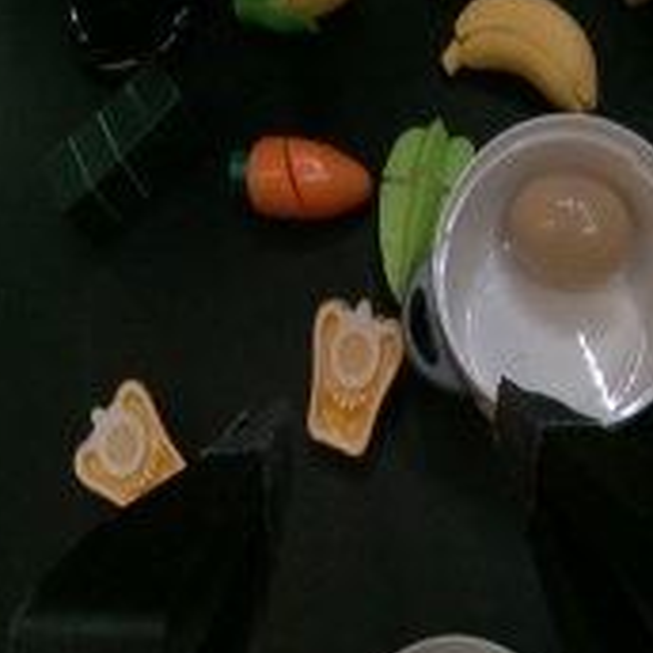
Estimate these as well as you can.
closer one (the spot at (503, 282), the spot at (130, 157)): spot at (503, 282)
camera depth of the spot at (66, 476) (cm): 35
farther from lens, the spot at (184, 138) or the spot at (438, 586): spot at (184, 138)
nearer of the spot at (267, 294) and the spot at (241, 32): spot at (267, 294)
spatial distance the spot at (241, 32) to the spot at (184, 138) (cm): 8
